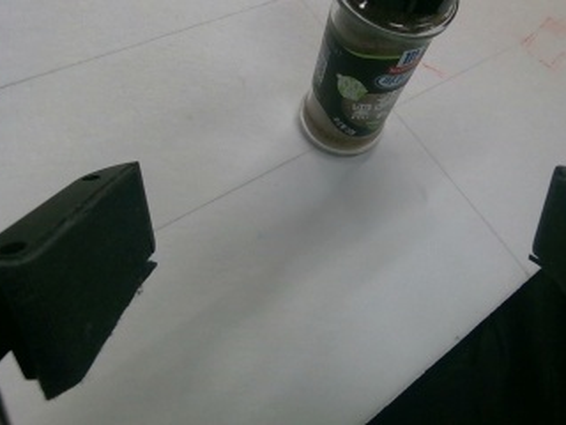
Q: Need the closer of the spice jar at (375, 73) and the spot at (80, 154) to the camera.
A: the spice jar at (375, 73)
Q: What's the range from the camera to the spot at (229, 257)?
A: 15.9 cm
Q: Estimate depth: the spot at (476, 190).
A: 18.5 cm
Q: Along the viewing direction, how far away is the spot at (181, 92)?
A: 18.9 cm
Q: At what distance from the camera does the spot at (365, 385) appear?
A: 14.4 cm
Q: Estimate the distance from the camera to the spot at (446, 305).
A: 16.0 cm
